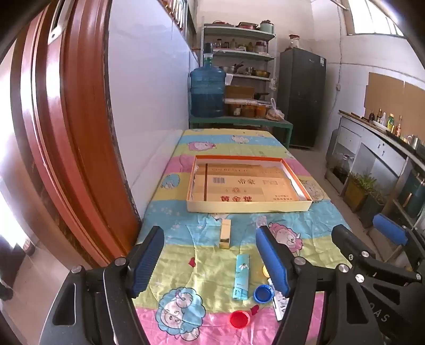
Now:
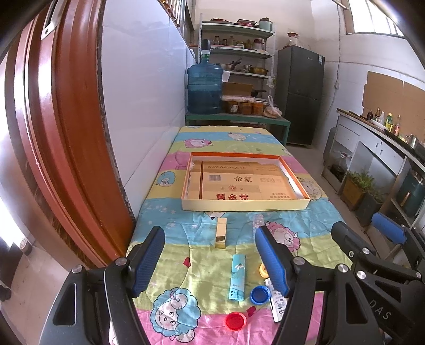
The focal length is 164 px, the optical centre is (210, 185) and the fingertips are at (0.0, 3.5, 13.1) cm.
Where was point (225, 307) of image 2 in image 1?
[229, 306]
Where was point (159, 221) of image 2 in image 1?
[164, 222]
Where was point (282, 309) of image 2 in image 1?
[284, 308]
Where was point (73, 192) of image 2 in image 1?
[80, 193]
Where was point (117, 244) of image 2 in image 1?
[123, 245]
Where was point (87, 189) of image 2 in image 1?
[94, 191]
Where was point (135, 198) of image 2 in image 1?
[141, 200]
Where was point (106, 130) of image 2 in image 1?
[113, 134]
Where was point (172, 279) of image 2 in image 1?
[177, 278]
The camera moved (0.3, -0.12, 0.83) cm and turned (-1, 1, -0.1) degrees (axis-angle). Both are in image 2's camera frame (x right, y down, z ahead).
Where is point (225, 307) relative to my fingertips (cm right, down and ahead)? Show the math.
In image 1: (229, 306)
Lens distortion: too large to triangulate
Estimated depth ≈ 18.8 cm
Right of the camera ≈ 2.1 cm
Down from the camera ≈ 17.8 cm
Offset = (right, down, depth) − fingertips = (2.1, 17.8, 18.8) − (0.0, 3.5, 13.1) = (2.1, 14.3, 5.7) cm
Between the fingers? no
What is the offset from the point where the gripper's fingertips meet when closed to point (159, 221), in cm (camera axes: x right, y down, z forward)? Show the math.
In image 1: (164, 222)
Lens distortion: small
With the camera's turn undone = (164, 222) rotated by (1, -1, 0.1) degrees = (161, 219)
Shift in x = 161 − 159 = 2 px, too small to triangulate
Estimated depth ≈ 32.0 cm
Right of the camera ≈ -10.5 cm
Down from the camera ≈ 7.4 cm
Offset = (right, down, depth) − fingertips = (-10.5, 7.4, 32.0) − (0.0, 3.5, 13.1) = (-10.5, 3.9, 18.9) cm
Between the fingers? no
